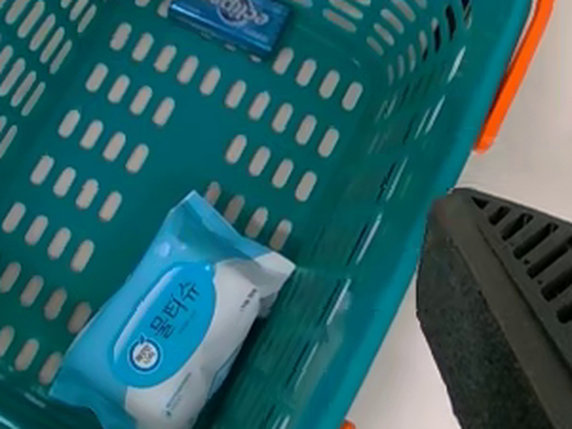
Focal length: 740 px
Q1. Who is nearer to the camera, the point at (500,48) or the wet wipes pack located at (173,327)?
A1. The point at (500,48) is closest.

Q2. Which one is more distant from the lens: the point at (464,23) or the point at (230,359)?
A2. My answer is the point at (230,359).

Q3. Say which is nearer to the lens: the point at (510,38) or the point at (458,12).
A3. The point at (510,38) is nearer the lens.

Q4. In the actual world, the wet wipes pack located at (173,327) is how far from the point at (230,359)?
A4. 1.5 inches or so.

